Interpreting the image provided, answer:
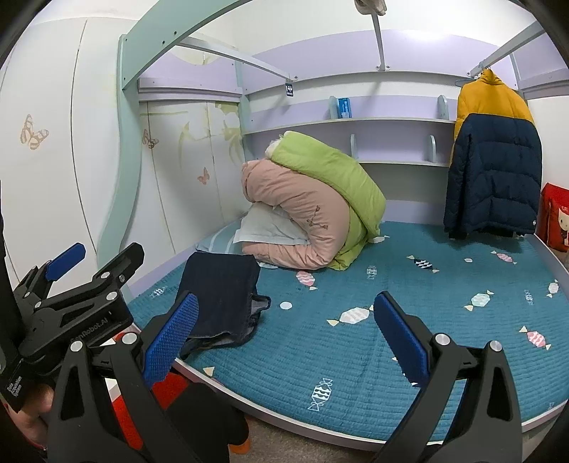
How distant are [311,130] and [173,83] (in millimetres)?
843

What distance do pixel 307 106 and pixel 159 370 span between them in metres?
1.43

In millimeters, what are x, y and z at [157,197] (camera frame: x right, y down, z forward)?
(-594, -159, 908)

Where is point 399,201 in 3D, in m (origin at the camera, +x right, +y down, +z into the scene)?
(0.709, -0.179, 1.198)

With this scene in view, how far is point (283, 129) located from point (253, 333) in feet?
3.94

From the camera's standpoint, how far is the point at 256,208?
3.399 feet

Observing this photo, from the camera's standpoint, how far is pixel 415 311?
0.59 metres

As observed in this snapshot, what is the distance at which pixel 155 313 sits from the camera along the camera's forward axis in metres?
0.70

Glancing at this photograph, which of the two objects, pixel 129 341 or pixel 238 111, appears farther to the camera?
pixel 238 111

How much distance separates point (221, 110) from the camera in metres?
1.21

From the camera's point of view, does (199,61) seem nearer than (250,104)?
Yes

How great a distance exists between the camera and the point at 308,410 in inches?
14.62

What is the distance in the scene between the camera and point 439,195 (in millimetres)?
1056

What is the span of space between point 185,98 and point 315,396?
134.9cm

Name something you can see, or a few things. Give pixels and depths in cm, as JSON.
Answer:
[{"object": "jeans", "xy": [221, 296], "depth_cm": 59.3}]

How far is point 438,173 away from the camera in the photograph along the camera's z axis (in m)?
1.01

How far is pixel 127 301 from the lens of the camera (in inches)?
29.32

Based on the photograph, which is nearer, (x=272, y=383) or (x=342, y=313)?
(x=272, y=383)
